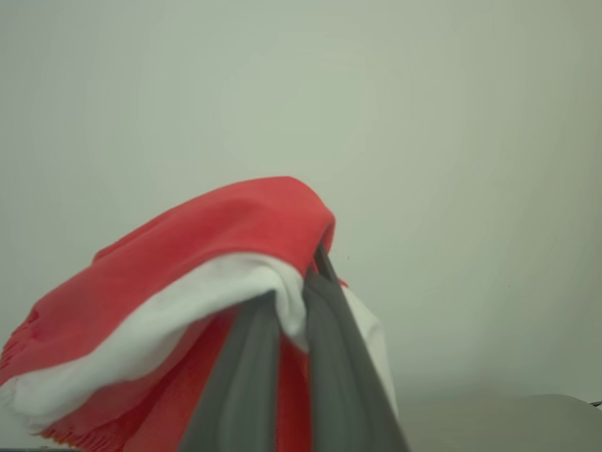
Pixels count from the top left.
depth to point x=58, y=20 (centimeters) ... 52
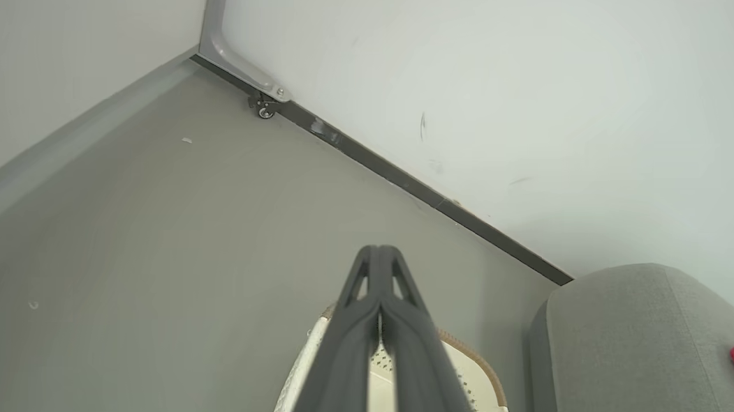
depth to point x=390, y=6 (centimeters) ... 64
